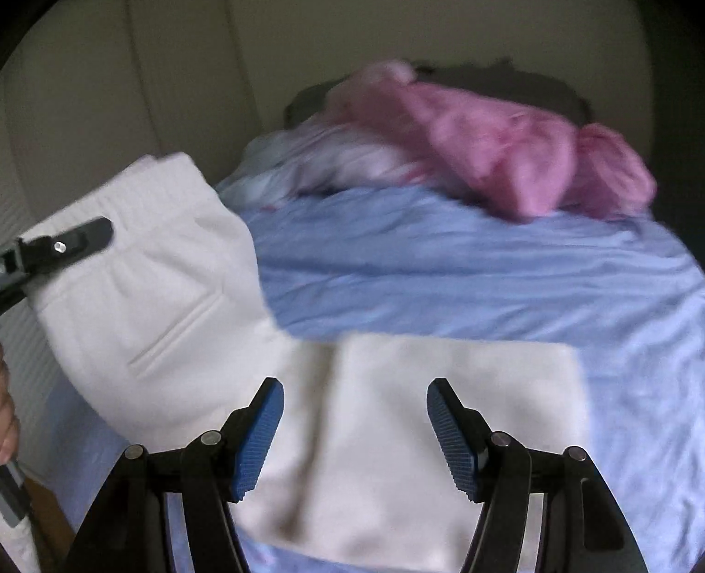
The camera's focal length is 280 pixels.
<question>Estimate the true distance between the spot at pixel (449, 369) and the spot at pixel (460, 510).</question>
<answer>approximately 16.2 cm</answer>
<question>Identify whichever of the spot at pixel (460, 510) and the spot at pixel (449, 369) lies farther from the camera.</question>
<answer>the spot at pixel (449, 369)</answer>
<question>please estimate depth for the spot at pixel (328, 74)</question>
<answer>approximately 155.9 cm</answer>
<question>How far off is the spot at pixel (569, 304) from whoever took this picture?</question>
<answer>approximately 33.3 cm</answer>
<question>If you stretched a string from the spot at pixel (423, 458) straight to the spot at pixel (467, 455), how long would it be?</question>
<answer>approximately 20.7 cm</answer>
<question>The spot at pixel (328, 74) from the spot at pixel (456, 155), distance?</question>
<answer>approximately 163.9 cm</answer>
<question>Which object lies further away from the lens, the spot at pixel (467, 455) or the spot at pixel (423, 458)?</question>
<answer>the spot at pixel (423, 458)</answer>
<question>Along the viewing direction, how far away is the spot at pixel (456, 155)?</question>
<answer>approximately 51.0 cm</answer>
